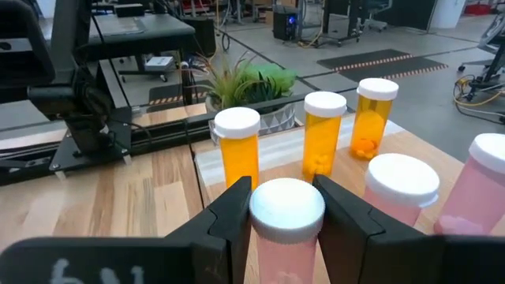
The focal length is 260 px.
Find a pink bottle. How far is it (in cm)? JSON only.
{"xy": [287, 229], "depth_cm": 7.8}
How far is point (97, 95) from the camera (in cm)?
40.8
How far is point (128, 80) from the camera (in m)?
3.16
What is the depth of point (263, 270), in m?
0.10
